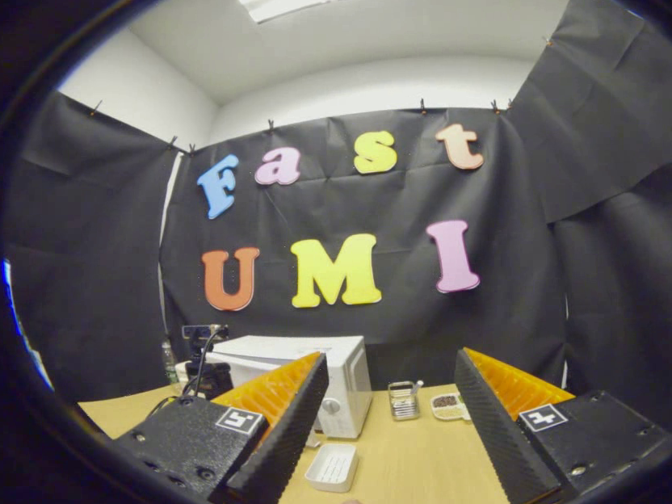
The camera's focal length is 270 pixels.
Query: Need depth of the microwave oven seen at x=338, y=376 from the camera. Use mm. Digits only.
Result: 487
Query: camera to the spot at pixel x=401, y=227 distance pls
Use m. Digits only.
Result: 0.986
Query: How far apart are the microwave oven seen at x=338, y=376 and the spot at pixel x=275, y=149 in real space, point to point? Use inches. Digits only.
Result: 45.8
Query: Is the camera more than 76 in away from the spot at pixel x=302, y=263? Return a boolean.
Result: false
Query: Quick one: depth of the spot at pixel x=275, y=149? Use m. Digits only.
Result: 1.188
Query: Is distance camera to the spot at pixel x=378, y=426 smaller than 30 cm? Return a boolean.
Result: false
